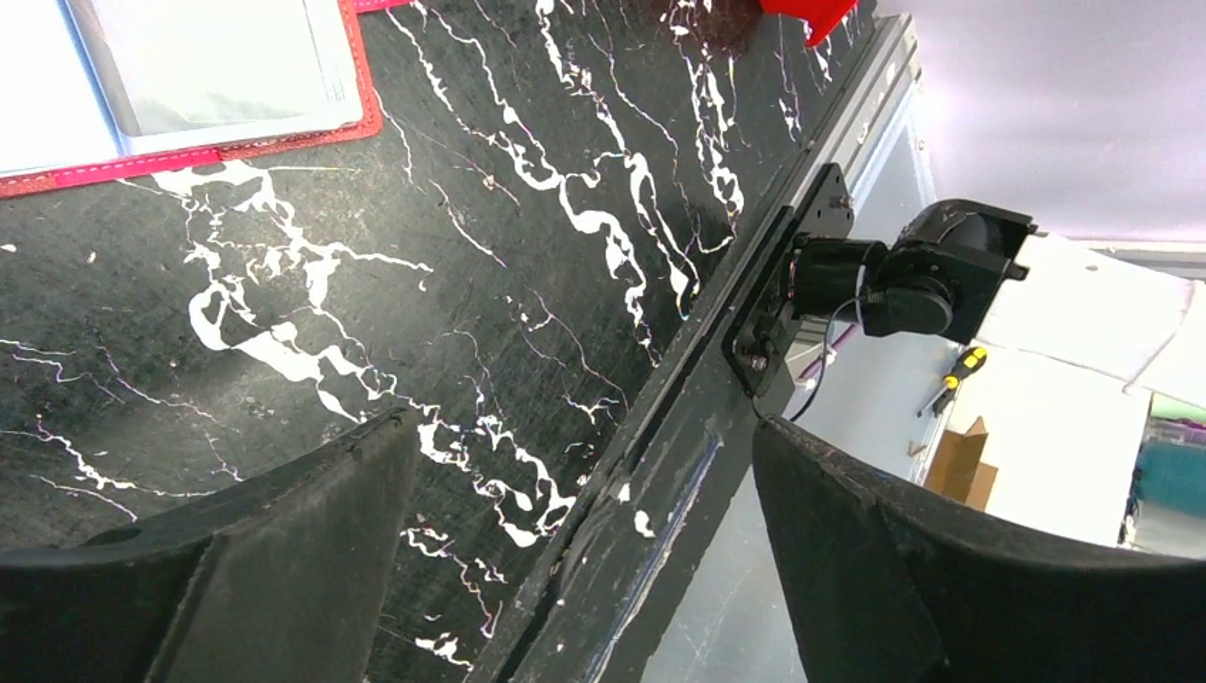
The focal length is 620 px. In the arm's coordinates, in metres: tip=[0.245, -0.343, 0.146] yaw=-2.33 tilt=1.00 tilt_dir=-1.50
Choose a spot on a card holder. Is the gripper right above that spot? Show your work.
Card holder: pixel (127, 164)
Where the gripper would land: (341, 344)
Gap right in the picture ≈ -0.062 m
Gap up in the picture ≈ 0.064 m
Picture right, in the arm's axes = (cos(yaw), sin(yaw)) = (cos(-2.33), sin(-2.33)) = (-0.688, -0.725)
Picture up, in the arm's axes = (-sin(yaw), cos(yaw)) = (0.725, -0.688)
Move = gap right · picture right + gap up · picture up = -0.062 · (-0.688, -0.725) + 0.064 · (0.725, -0.688) = (0.089, 0.001) m
Target = tip + move = (0.245, -0.343) + (0.089, 0.001) = (0.334, -0.342) m
Distance to move = √(0.089² + 0.001²) = 0.089 m
Lined up (within 0.02 m)? 0.089 ≥ 0.02, so no
